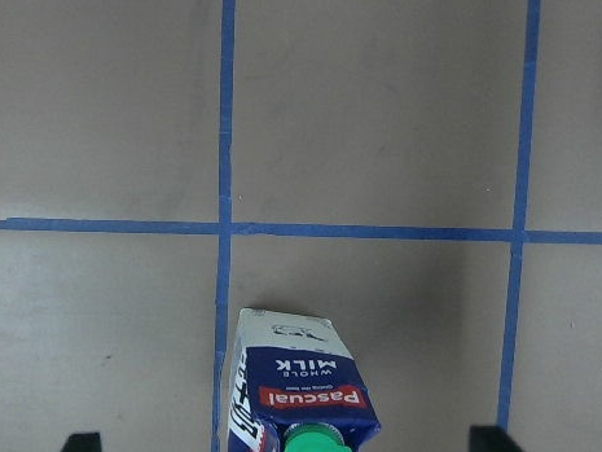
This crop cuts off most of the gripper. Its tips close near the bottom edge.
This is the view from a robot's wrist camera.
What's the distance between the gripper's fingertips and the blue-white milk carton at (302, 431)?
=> It's 15.6 centimetres.
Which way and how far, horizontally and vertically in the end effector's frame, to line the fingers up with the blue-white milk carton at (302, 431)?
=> The gripper should go 2.0 centimetres right and 6.2 centimetres down.
